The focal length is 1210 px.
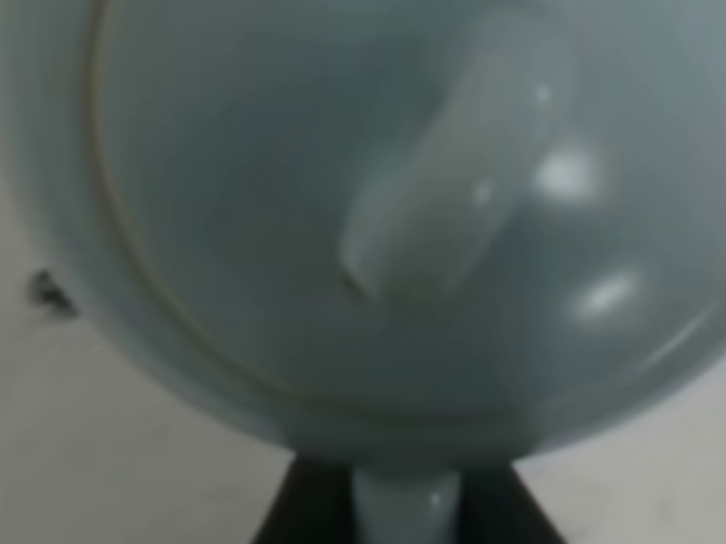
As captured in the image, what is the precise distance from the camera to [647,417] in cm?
23.8

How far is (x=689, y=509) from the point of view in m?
0.243

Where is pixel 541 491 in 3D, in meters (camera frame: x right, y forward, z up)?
(0.035, 0.241, -0.043)

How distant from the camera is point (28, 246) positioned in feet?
0.722

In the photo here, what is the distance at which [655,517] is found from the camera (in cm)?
24.4

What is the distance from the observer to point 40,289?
224 millimetres

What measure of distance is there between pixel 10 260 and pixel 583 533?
122 mm

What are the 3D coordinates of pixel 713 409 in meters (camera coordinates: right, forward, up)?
(0.068, 0.238, -0.026)

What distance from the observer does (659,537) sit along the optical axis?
245mm

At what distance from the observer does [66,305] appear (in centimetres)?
22.5

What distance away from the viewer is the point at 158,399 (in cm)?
23.1

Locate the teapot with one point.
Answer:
(443, 76)
